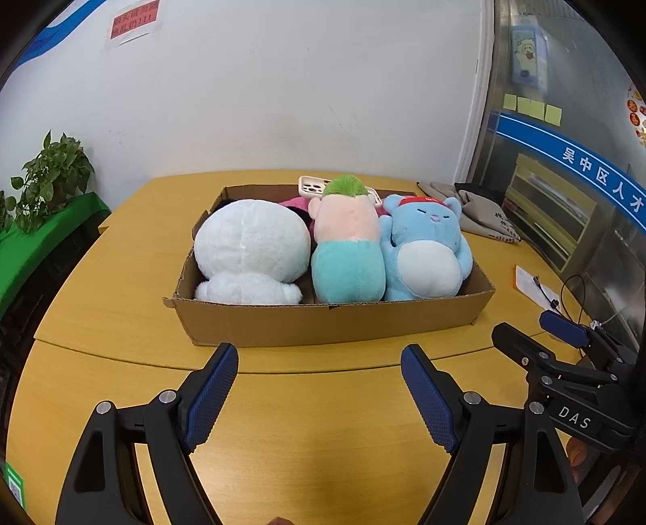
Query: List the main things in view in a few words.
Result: Plush toys, cardboard box, yellow table, green plant, gray cloth, gripper jaws, blue sign
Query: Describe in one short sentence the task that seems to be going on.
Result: The gripper seems to be about to handle the plush toys in the cardboard box.
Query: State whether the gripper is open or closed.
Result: Open, with nothing between the jaws
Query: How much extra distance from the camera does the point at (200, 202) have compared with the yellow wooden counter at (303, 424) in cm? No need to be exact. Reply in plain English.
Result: The point at (200, 202) sits 37 cm further back.
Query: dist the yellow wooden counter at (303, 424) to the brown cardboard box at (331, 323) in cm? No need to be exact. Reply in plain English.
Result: They're about 12 cm apart.
